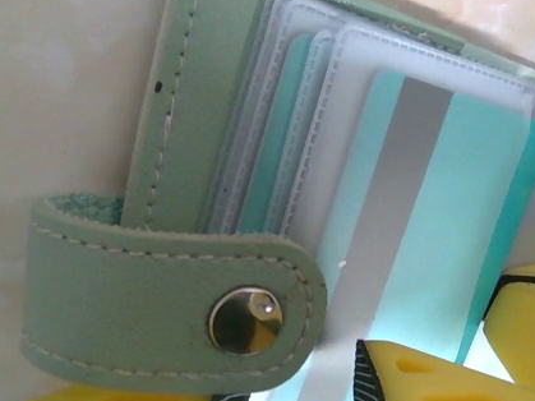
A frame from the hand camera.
Would the claim 'the darker teal card at x=529, y=188 sits to the left of the teal credit card at x=433, y=201 from the camera's view' be accurate? Answer: no
Which direction, left or right in the image, do you nudge the darker teal card at x=529, y=188 to move it farther from the teal credit card at x=433, y=201? Answer: right
